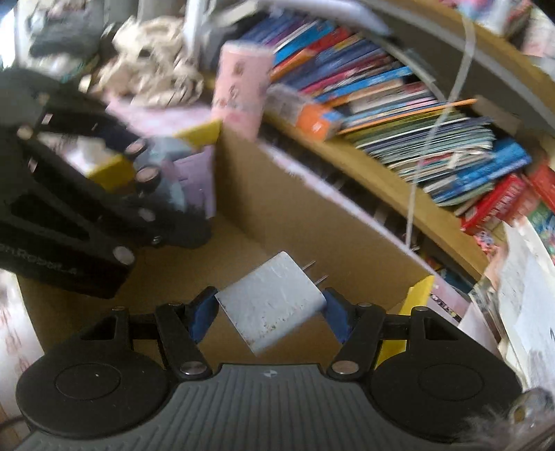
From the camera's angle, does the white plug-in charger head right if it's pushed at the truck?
No
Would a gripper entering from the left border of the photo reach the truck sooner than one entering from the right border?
Yes
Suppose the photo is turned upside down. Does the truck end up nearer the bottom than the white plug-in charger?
Yes
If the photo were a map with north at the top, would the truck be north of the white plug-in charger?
Yes
